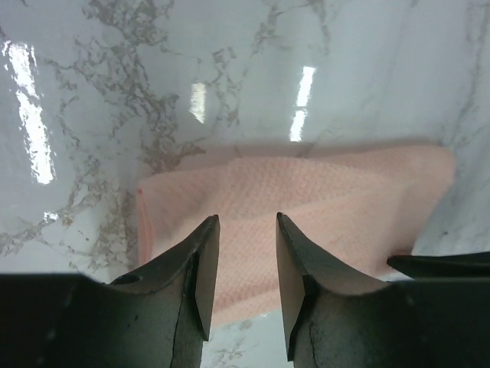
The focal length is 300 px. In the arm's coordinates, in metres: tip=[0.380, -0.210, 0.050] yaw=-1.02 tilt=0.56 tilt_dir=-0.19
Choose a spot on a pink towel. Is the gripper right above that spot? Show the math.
Pink towel: at (364, 205)
Going straight down, the gripper lands at: (219, 186)
Error right in the picture ≈ 0.119 m
Error up in the picture ≈ -0.041 m
Picture right, in the arm's axes = (cos(yaw), sin(yaw)) = (cos(-1.02), sin(-1.02)) = (0.523, -0.852)
Picture up, in the arm's axes = (-sin(yaw), cos(yaw)) = (0.852, 0.523)
Move = error right · picture right + error up · picture up = 0.119 · (0.523, -0.852) + (-0.041) · (0.852, 0.523) = (0.027, -0.123) m
Target = tip + move = (0.380, -0.210) + (0.027, -0.123) = (0.407, -0.333) m
Length of the move = √(0.027² + (-0.123)²) = 0.126 m
Lined up (within 0.02 m)? 0.126 ≥ 0.02, so no
